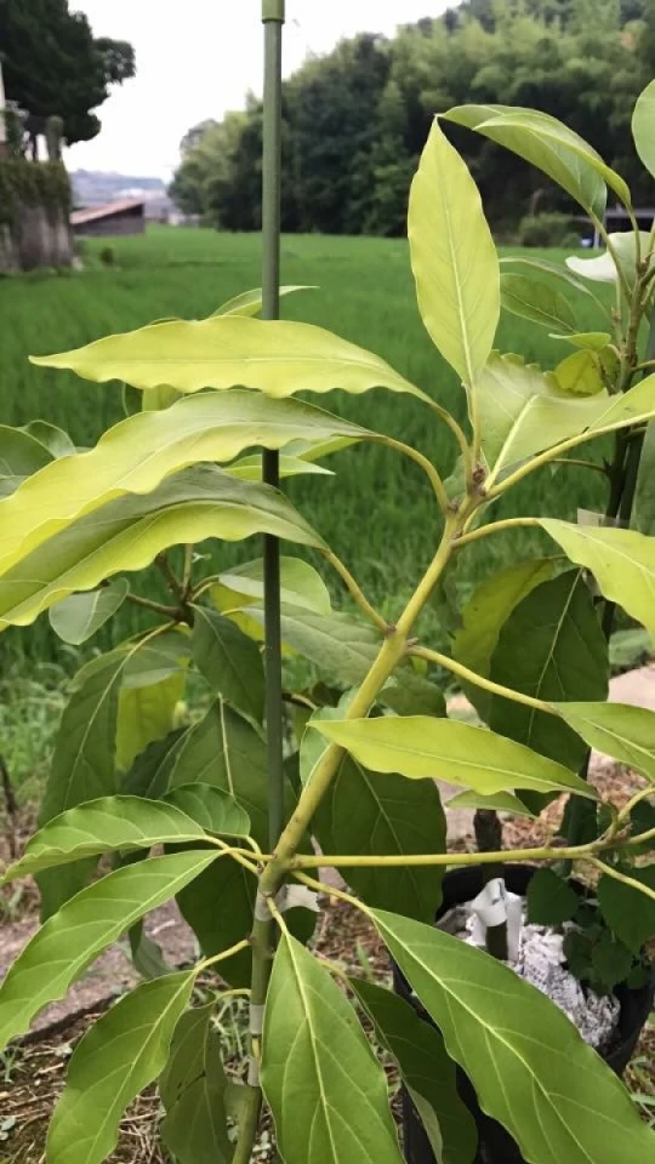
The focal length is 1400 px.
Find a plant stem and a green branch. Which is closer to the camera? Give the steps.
Plant stem: at (490, 874), depth ≈ 96.7 cm
Green branch: at (480, 679), depth ≈ 66.8 cm
Depths: 66.8 < 96.7
Closer: green branch
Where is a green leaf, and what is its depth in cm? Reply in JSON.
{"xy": [231, 359], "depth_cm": 65.6}
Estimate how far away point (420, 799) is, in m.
0.836
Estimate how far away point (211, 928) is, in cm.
84.2
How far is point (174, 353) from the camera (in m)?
0.653
